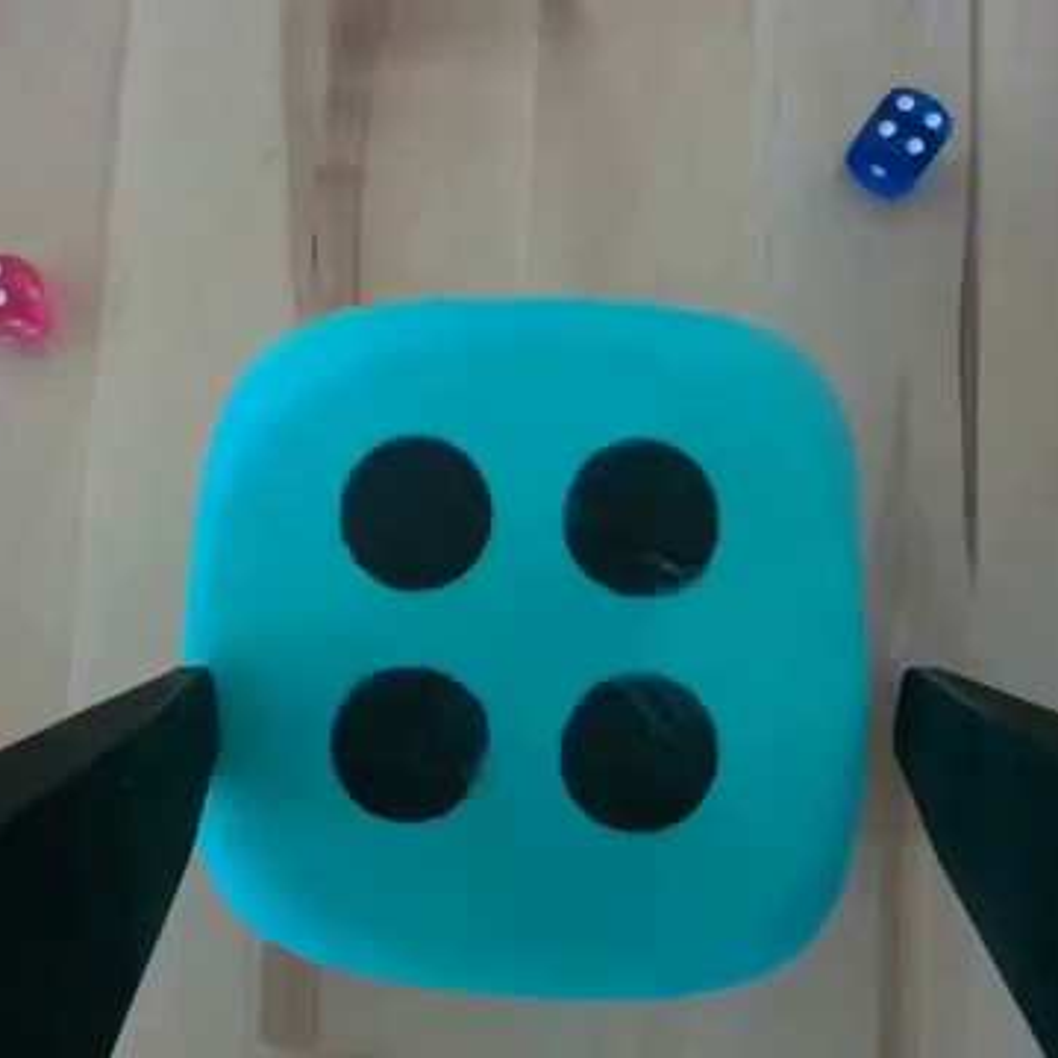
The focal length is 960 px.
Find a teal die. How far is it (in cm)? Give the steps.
Pixel: (536, 636)
Opposite edges: (527, 301), (527, 997)
Size in pixels = 997 - 301 = 696 px
Physical size ≈ 7.8 cm
Depth = focal length * physical size / size in pixels = 960 * 7.8 / 696 = 10.8 cm
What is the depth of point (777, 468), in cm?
10.7
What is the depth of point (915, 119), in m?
0.17
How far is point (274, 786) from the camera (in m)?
0.11
